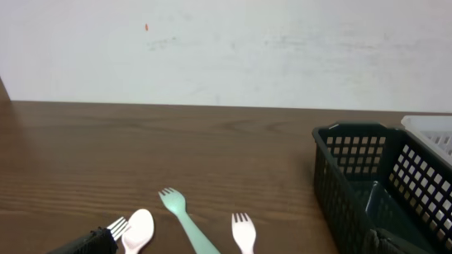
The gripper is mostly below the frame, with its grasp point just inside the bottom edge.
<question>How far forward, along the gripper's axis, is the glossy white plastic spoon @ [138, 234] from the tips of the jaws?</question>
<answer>roughly 15.3 centimeters</answer>
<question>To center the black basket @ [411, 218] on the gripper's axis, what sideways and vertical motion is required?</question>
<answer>21.1 centimeters to the right, 14.4 centimeters down</answer>
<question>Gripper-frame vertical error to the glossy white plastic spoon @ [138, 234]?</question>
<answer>14.4 centimeters down</answer>
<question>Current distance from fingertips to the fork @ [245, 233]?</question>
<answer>roughly 21.4 centimeters</answer>
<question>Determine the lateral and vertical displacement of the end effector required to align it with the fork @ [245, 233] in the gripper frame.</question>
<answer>1.0 centimeters to the right, 14.5 centimeters down</answer>
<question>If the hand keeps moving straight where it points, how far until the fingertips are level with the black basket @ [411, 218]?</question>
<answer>roughly 18.0 centimeters</answer>
